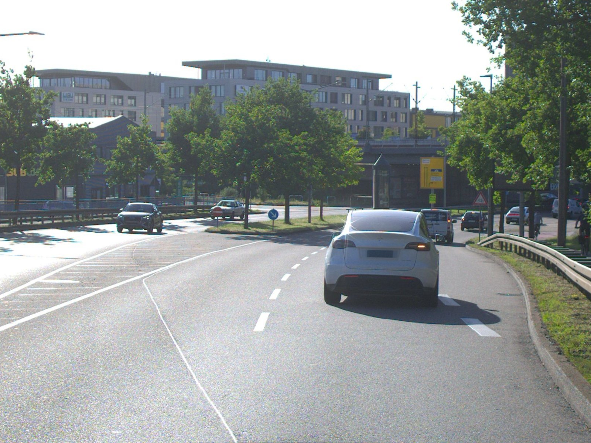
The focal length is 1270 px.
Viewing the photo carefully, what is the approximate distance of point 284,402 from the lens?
33.9 ft

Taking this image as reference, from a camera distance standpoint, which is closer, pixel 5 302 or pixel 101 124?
pixel 5 302

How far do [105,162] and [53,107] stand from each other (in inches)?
447

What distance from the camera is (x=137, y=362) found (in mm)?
12877

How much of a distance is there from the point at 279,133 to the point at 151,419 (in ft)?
202

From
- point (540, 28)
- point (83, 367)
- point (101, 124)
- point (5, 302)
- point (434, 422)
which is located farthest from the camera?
point (101, 124)

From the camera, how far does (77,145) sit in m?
73.4

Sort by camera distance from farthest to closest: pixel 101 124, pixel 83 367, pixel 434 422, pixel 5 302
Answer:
pixel 101 124, pixel 5 302, pixel 83 367, pixel 434 422

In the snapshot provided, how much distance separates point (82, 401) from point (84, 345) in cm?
417

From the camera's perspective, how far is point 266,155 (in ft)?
229

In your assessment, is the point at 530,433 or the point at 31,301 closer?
the point at 530,433

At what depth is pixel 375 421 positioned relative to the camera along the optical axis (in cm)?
965

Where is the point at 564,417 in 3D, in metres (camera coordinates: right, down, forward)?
(2.11, 1.53, 9.97)

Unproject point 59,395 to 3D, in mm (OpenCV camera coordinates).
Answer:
(-1958, 1436, 10484)

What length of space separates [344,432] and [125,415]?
170 centimetres

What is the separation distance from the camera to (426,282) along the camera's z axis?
19.9m

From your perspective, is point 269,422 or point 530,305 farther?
point 530,305

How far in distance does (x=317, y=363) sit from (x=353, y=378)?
1.31 metres

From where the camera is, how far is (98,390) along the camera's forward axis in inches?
428

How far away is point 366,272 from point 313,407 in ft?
32.5

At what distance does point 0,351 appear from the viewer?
43.9 ft

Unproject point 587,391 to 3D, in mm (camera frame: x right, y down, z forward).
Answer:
(2390, 1383, 10380)

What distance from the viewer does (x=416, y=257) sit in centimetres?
2000
